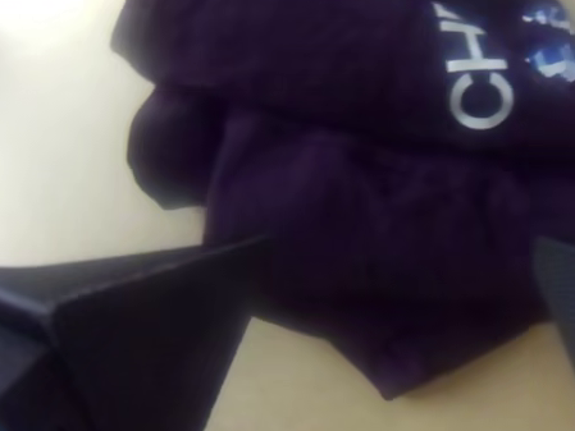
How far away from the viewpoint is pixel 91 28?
0.912ft

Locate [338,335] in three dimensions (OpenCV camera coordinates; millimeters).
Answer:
(22, 58, 207)

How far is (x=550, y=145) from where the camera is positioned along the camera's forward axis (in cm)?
16.5

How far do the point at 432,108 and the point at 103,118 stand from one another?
205 mm

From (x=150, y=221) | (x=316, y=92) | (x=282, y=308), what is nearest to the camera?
(x=316, y=92)

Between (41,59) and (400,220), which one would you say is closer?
(400,220)

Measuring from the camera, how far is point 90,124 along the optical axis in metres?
0.264

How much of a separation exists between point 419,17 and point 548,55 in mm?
85

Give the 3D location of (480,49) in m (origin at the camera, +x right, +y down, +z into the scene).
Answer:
(0.078, -0.068, 0.159)

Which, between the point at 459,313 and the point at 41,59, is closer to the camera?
the point at 459,313

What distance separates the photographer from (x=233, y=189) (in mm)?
183

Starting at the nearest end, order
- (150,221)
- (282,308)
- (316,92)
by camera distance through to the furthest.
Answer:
(316,92)
(282,308)
(150,221)

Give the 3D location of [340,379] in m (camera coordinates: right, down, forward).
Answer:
(0.023, 0.087, 0.222)

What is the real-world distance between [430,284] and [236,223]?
0.084 meters

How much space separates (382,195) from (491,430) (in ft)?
0.493

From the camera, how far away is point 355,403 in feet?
0.717

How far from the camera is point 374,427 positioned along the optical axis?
0.215 metres

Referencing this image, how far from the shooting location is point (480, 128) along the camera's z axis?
0.167 m

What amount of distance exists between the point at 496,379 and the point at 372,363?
0.232 feet

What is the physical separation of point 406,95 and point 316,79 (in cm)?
3.7

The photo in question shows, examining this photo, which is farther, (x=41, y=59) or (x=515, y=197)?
(x=41, y=59)

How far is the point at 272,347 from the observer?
22.9 cm

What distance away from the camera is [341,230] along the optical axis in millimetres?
176
